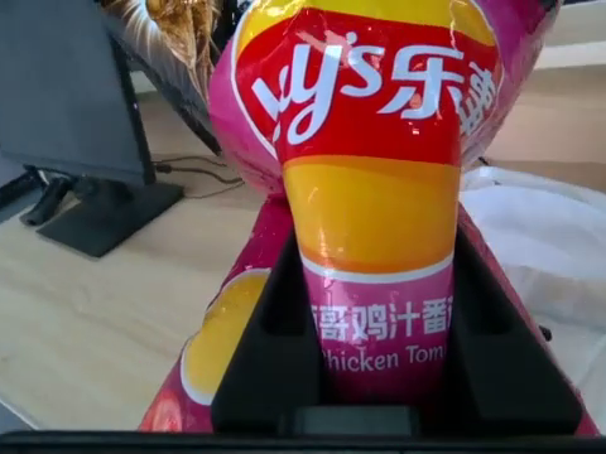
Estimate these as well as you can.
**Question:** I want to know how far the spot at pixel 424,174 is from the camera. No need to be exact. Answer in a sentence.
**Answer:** It's 7 cm away.

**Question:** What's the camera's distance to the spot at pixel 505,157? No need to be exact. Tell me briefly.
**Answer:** Estimated at 49 cm.

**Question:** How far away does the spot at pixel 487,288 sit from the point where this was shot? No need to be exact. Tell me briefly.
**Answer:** Approximately 8 cm.

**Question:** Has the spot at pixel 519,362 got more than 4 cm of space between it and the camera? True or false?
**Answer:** True

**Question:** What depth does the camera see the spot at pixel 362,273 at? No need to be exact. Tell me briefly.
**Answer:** Around 7 cm.

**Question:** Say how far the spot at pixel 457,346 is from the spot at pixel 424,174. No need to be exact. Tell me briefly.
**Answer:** Estimated: 3 cm.

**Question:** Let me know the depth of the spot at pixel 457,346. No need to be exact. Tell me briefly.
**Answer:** 7 cm from the camera.

